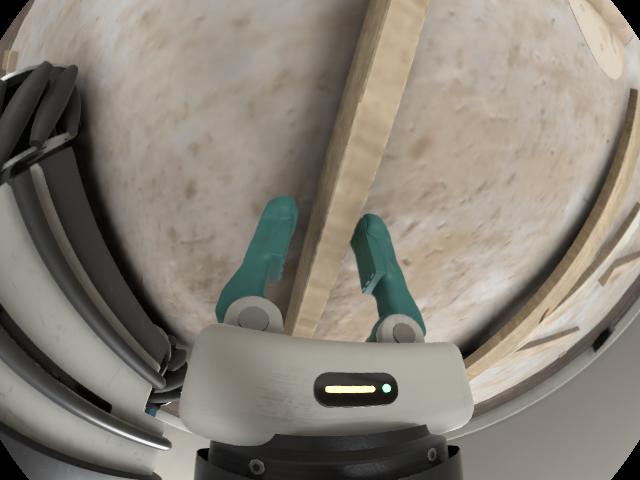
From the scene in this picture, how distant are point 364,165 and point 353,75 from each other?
0.049m

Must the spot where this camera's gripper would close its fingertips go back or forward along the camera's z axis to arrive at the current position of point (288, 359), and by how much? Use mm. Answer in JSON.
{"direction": "back", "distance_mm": 80}

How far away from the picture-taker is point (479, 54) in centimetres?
8.2

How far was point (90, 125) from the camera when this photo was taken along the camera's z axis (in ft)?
0.349

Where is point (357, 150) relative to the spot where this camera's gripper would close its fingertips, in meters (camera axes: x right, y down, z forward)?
(0.011, -0.025, -0.042)

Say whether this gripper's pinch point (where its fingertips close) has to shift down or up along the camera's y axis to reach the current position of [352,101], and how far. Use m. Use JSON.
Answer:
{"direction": "up", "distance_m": 0.048}

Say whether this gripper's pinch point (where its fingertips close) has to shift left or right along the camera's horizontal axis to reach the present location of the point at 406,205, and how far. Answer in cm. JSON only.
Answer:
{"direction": "right", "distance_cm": 5.6}

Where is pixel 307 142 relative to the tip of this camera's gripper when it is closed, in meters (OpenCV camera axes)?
(-0.010, -0.049, 0.004)

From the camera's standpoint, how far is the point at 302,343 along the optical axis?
0.153 feet

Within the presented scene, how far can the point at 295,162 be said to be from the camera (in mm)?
134

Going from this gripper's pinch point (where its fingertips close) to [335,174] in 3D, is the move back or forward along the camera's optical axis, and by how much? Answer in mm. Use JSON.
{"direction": "back", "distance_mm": 32}

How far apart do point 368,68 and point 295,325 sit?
145 millimetres

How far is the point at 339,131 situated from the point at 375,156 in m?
0.028

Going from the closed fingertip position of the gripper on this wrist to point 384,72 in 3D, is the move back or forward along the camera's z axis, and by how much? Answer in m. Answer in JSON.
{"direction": "back", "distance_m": 0.060}

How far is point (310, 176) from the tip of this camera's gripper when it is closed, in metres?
0.036

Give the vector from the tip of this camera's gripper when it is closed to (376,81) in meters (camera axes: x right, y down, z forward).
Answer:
(0.017, -0.047, -0.058)

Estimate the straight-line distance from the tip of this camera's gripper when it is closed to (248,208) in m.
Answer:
0.063

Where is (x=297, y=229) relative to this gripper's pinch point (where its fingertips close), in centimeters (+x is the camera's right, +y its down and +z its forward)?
(-1.9, 0.2, 3.9)

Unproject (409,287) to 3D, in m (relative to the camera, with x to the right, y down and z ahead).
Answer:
(0.081, 0.043, 0.191)

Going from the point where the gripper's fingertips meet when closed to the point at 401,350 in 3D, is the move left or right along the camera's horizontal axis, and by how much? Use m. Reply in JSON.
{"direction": "right", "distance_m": 0.017}
